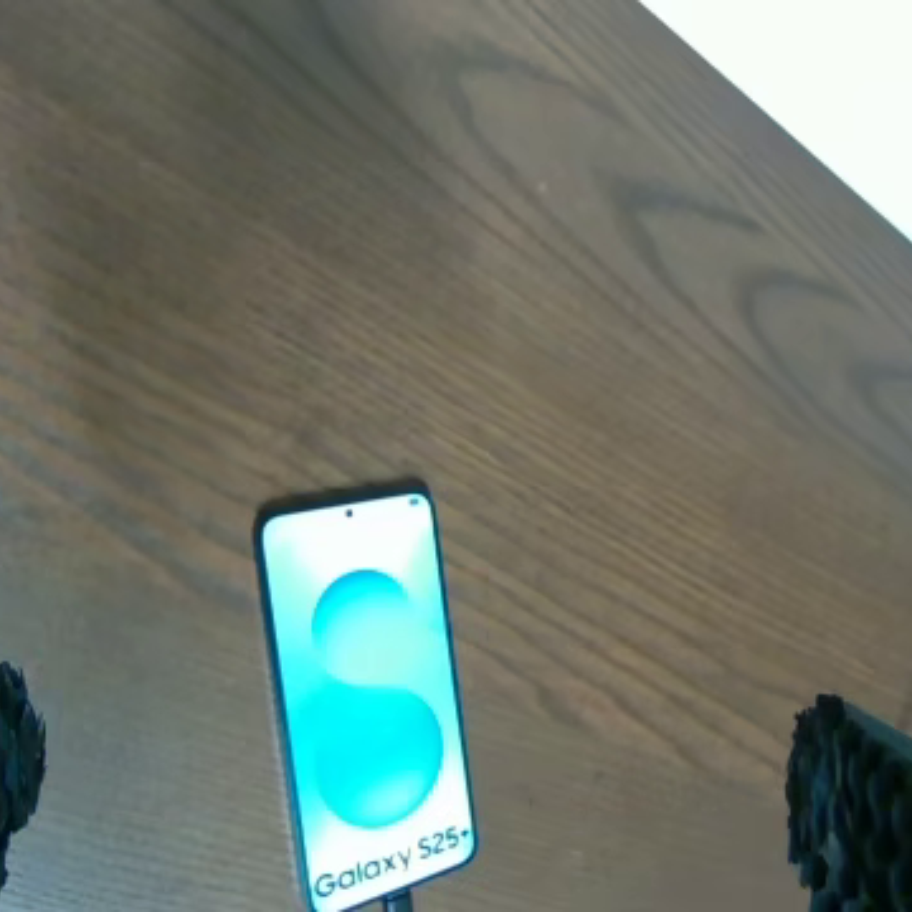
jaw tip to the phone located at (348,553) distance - 23 cm
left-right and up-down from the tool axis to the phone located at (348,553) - 3 cm left, then 10 cm down
